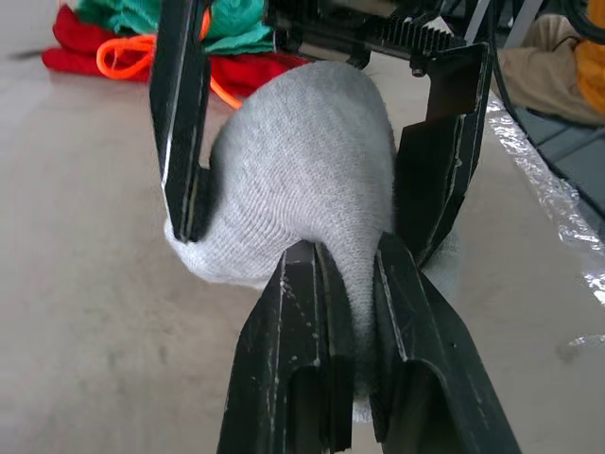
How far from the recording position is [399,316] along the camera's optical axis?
0.062 meters

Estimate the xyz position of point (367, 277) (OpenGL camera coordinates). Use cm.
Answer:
(1.2, -1.0, -7.2)

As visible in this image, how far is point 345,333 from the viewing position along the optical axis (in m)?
0.061

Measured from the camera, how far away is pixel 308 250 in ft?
0.251

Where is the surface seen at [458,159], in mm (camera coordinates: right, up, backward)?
(44, 19, -106)

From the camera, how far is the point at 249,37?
0.837ft

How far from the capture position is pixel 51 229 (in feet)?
0.519

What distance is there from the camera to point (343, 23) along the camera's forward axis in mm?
119

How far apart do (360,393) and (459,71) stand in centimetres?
9.9

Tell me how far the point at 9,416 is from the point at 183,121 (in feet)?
0.335

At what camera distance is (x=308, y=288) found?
0.066 meters

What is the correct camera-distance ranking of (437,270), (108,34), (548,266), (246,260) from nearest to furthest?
1. (246,260)
2. (437,270)
3. (548,266)
4. (108,34)

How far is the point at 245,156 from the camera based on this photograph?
92 mm

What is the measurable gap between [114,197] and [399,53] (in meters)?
0.140

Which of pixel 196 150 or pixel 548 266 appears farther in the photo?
pixel 548 266

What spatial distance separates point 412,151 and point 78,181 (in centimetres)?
15.8

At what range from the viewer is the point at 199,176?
0.096m

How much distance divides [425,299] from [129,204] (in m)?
0.151

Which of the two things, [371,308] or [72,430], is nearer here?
[371,308]

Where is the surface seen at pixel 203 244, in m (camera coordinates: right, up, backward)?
(-0.027, -0.005, -0.099)

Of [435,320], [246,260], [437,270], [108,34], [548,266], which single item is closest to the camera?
[435,320]

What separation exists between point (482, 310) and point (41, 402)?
0.519 feet

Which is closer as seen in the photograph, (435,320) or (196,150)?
(435,320)
